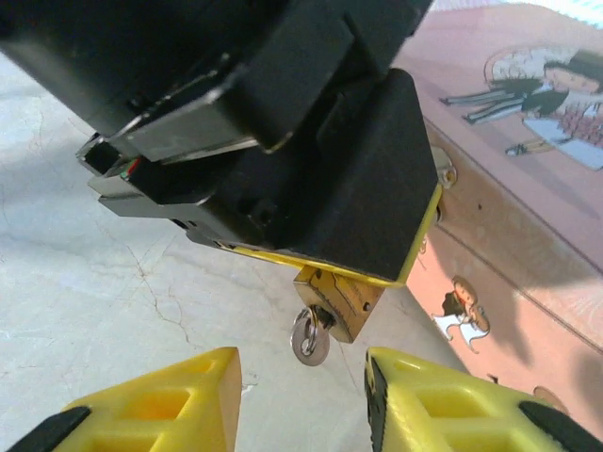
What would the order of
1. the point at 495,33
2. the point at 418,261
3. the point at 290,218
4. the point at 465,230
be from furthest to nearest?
the point at 495,33 → the point at 418,261 → the point at 465,230 → the point at 290,218

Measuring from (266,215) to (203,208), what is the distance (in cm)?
1.3

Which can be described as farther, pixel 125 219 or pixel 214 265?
pixel 125 219

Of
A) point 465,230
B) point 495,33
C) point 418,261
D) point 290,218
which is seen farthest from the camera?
point 495,33

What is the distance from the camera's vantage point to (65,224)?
0.782 ft

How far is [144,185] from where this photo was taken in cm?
8.0

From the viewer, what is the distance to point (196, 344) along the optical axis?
0.613 ft

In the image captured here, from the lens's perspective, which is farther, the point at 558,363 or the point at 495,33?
the point at 495,33

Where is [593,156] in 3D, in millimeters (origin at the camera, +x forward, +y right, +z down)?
(140, 113, -27)

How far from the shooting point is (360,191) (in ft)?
0.284

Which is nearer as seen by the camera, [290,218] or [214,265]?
[290,218]

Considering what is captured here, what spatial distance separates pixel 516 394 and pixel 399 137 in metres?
0.063

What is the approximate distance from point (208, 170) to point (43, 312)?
18.0 centimetres

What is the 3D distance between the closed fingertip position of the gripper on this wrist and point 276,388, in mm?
91

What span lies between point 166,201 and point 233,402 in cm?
4.8

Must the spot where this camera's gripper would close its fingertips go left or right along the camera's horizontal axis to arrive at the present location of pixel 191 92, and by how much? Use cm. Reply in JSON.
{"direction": "left", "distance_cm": 1.6}

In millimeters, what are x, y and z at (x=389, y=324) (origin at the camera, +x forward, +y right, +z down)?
(194, 48, 51)

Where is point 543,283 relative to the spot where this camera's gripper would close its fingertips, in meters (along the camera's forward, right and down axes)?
(0.027, 0.079, -0.017)

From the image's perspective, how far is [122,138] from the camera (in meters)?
0.073

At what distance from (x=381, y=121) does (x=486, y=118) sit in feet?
0.299

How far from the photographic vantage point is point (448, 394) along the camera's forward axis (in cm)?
7.0

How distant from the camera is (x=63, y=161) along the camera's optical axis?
27.9 cm

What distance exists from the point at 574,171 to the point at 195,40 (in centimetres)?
14.0

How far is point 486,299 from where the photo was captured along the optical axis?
14.5 cm

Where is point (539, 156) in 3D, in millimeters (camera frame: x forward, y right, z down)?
(140, 93, -27)

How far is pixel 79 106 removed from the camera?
7.0 cm

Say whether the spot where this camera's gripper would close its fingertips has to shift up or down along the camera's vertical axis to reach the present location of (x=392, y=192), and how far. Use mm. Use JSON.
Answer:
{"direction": "up", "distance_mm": 44}
